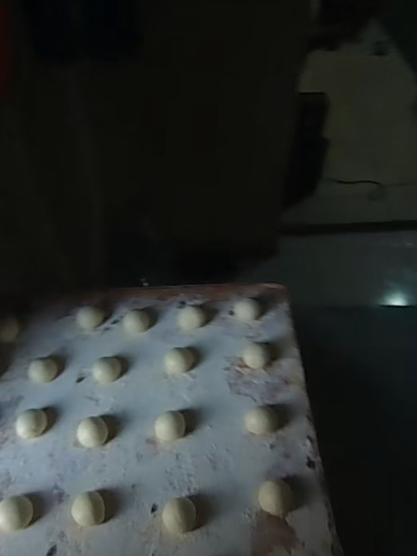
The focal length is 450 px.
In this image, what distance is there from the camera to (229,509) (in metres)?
0.45

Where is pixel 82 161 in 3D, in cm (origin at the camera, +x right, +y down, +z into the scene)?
(-36.2, -31.7, 131.0)

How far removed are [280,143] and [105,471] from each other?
123.1 centimetres

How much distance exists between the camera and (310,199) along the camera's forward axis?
210.0cm

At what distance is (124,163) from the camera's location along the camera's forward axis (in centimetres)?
137.6

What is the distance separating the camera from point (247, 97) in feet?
4.53

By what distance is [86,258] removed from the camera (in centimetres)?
138.2

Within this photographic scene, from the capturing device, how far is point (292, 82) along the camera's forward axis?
4.769ft

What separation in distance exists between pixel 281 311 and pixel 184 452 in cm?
23.4

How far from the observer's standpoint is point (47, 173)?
1238 millimetres

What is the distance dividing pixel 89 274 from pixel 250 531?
1.07m

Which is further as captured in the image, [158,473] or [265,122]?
[265,122]

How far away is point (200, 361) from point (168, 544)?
8.45 inches

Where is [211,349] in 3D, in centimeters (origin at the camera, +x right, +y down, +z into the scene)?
(0.2, 9.6, 58.3)

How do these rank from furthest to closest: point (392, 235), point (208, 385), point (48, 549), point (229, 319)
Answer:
point (392, 235), point (229, 319), point (208, 385), point (48, 549)

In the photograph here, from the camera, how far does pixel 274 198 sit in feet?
5.14

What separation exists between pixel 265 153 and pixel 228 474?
3.802 ft

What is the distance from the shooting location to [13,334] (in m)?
0.57

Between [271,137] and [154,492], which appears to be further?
[271,137]

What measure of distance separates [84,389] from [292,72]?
3.970 feet

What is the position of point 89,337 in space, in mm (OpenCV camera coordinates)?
(-159, 81, 581)

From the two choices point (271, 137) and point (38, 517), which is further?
point (271, 137)

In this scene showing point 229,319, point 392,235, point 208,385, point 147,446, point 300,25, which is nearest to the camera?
point 147,446
